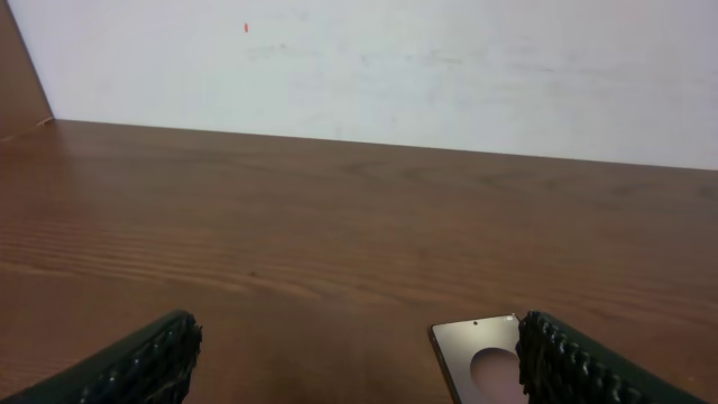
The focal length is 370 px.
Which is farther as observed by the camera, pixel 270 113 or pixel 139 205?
pixel 270 113

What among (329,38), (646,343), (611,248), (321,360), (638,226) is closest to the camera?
(321,360)

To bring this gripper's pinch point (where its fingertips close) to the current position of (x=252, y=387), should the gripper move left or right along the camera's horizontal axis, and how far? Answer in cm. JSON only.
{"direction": "left", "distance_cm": 7.3}

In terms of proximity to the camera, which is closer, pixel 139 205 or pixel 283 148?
pixel 139 205

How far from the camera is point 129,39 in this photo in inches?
21.77

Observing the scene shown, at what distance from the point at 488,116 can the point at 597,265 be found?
0.964 feet

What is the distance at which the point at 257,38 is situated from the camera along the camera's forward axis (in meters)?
0.542

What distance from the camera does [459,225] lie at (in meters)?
0.428

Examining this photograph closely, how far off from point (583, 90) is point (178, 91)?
642 millimetres

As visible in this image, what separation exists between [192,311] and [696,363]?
1.328 ft

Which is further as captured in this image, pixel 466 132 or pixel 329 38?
pixel 466 132

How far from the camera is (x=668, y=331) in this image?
310mm

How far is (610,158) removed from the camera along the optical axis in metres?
0.615

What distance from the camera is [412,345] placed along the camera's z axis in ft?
0.930

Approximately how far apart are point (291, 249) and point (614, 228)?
0.387 meters

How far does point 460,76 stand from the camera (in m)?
0.556

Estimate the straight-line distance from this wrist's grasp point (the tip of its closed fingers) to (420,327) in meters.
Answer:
0.220

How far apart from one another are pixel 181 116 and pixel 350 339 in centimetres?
50.8

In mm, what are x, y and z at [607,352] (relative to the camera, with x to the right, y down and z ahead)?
(49, 30, 72)

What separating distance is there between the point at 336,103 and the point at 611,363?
1.837 feet

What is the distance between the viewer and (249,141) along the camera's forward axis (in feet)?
1.954

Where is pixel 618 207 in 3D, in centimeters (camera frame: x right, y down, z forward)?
(34.7, 0.7, 48.8)

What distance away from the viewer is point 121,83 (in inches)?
23.17

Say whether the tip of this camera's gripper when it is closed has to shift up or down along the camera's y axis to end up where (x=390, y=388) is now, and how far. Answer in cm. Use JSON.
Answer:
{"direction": "down", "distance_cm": 9.6}

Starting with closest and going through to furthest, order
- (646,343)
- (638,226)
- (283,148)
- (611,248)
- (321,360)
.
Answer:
(321,360) → (646,343) → (611,248) → (638,226) → (283,148)

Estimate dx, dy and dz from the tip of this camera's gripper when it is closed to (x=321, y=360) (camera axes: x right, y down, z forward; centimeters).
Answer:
(-2.9, 8.3, 17.2)

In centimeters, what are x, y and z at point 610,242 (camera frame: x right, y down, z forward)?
(28.7, 4.7, 41.6)
